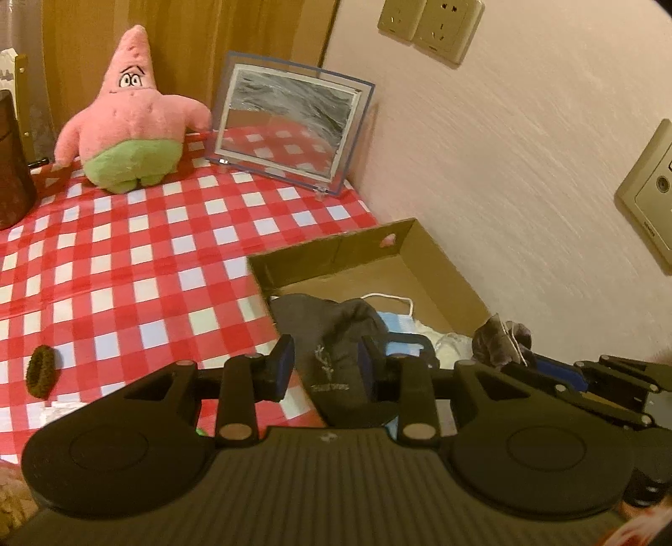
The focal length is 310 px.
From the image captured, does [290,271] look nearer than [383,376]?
No

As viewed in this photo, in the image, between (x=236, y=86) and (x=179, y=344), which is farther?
(x=236, y=86)

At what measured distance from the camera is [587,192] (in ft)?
0.617

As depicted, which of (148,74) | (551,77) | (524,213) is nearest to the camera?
(551,77)

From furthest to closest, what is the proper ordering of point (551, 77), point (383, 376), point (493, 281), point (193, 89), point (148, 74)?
point (193, 89), point (148, 74), point (493, 281), point (551, 77), point (383, 376)

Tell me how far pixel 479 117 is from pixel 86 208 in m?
0.509

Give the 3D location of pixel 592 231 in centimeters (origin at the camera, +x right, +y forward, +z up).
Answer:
(22.3, 19.1, 2.9)

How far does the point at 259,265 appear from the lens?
289mm

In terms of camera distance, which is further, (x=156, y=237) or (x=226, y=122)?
(x=226, y=122)

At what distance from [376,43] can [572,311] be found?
427mm

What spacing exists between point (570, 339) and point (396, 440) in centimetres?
27.1

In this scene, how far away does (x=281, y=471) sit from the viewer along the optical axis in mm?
48

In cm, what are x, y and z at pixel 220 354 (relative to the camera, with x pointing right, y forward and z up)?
(-10.1, 27.9, -8.4)

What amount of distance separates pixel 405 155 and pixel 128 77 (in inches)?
16.08

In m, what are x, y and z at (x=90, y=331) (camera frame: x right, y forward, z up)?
(-0.243, 0.251, -0.068)

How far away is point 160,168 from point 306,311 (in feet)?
1.024

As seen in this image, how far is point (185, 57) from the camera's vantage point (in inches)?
15.20

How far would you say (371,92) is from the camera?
37.3 centimetres

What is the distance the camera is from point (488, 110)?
25.8 centimetres

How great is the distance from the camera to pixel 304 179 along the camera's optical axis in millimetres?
450

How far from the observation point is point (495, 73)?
235 mm

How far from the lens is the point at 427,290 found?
375 millimetres

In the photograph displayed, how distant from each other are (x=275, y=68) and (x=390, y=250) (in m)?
0.297
